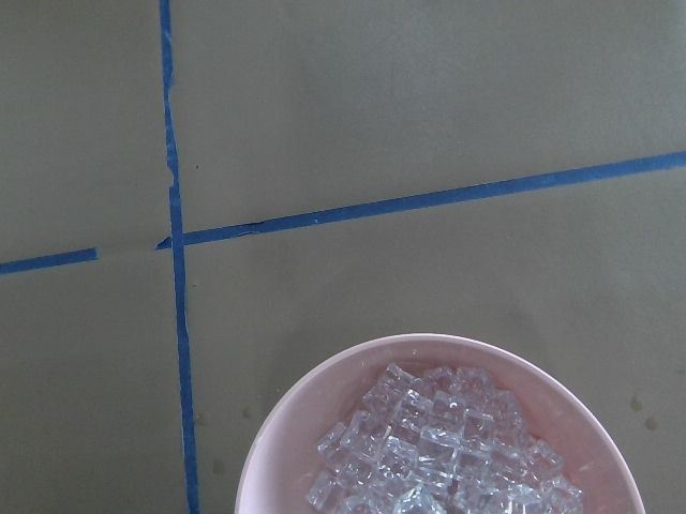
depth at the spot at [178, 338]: 38.6 cm
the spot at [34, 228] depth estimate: 42.3 cm
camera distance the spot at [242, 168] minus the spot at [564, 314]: 5.6 cm
